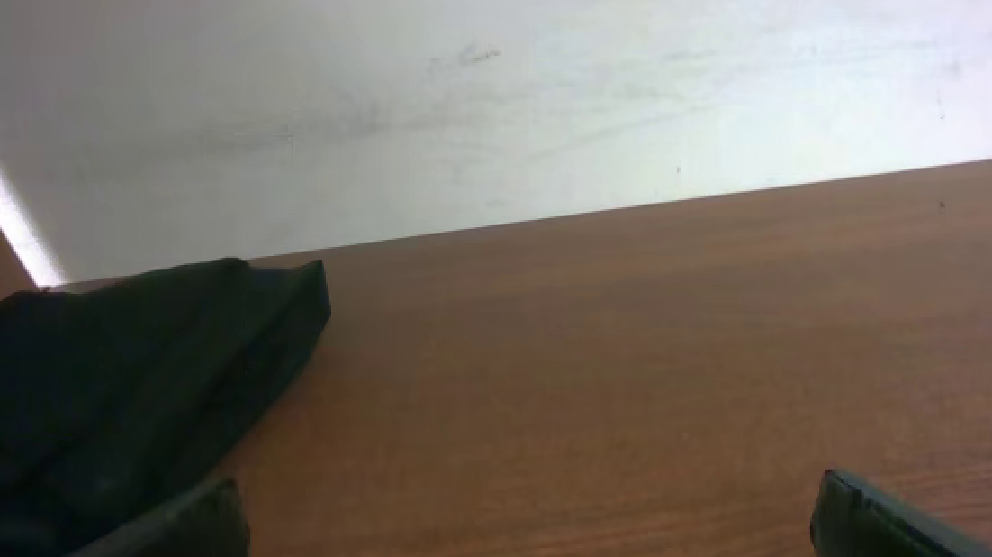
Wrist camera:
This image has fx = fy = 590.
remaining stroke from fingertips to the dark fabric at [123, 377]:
22.0 cm.
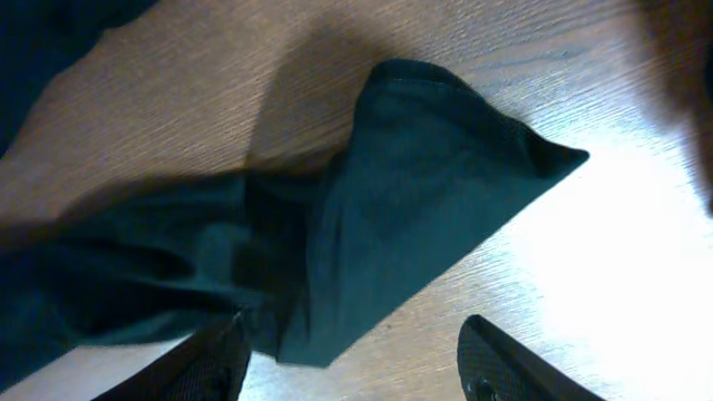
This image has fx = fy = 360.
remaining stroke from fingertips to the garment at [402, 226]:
9.1 cm.
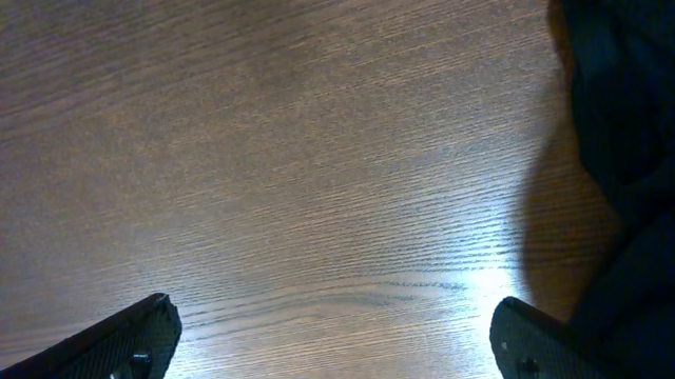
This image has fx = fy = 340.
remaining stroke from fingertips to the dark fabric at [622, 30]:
10.2 cm.
